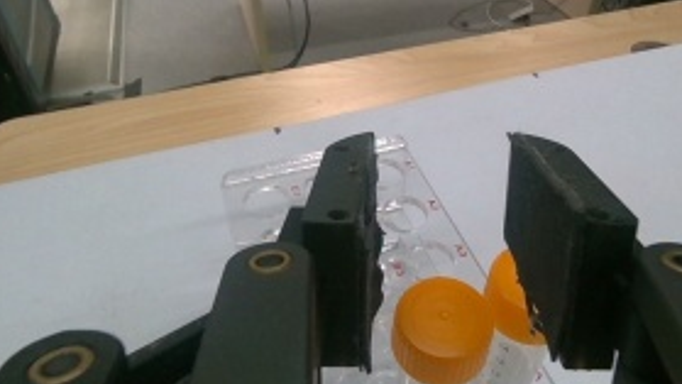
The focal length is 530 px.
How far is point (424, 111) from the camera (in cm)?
37.0
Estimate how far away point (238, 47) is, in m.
1.765
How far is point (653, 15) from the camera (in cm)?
53.0
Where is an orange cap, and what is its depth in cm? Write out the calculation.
Position in the image: (443, 324)
Edge pixels: (393, 320), (488, 344)
Apparent size = sqrt((488 - 393)^2 + (344 - 320)^2) = 98 px
Real size: about 2.0 cm
Distance from the camera = focal length * real size / apparent size = 530 * 2.0 / 98 = 10.8 cm
